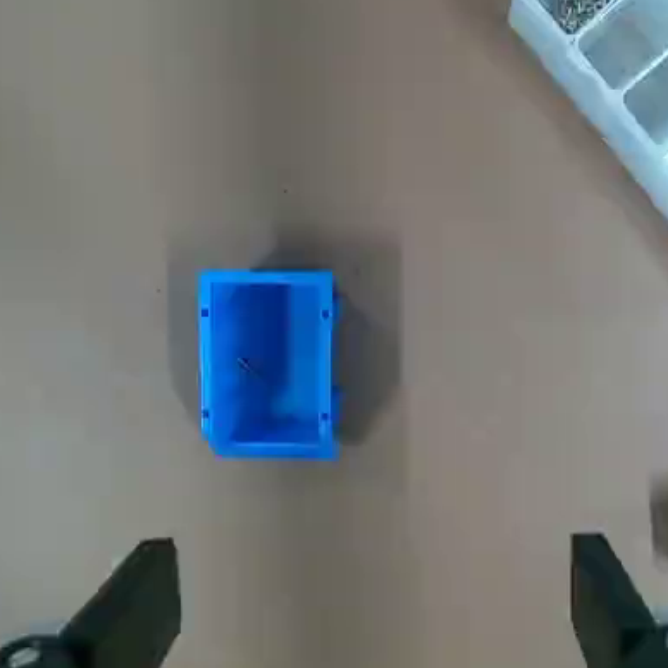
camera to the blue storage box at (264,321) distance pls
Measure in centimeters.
63.9 centimeters
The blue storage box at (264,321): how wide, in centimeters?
11.1 centimeters
